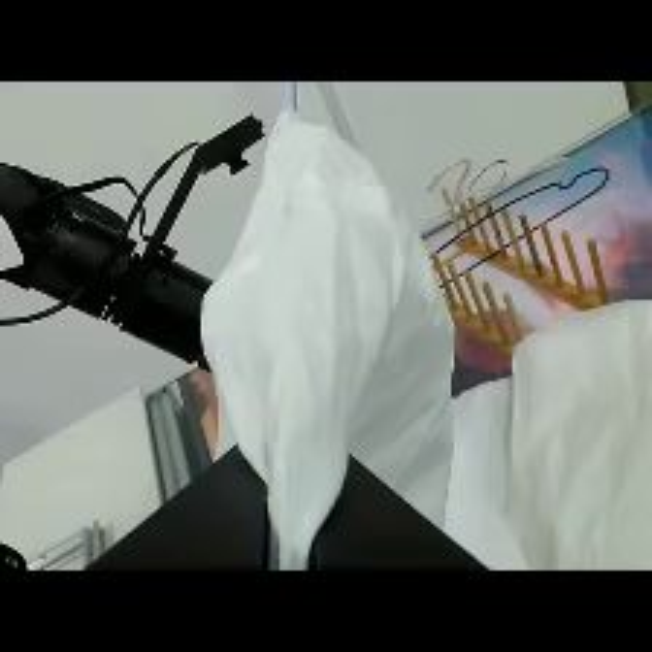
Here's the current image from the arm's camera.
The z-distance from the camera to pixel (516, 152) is 109 cm.
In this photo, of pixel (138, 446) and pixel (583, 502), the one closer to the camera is pixel (583, 502).
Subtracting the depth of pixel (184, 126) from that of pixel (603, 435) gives -43 cm.
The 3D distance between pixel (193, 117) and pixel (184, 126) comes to 2 cm.
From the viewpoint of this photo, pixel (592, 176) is 99 cm away.
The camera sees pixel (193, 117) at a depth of 95 cm.
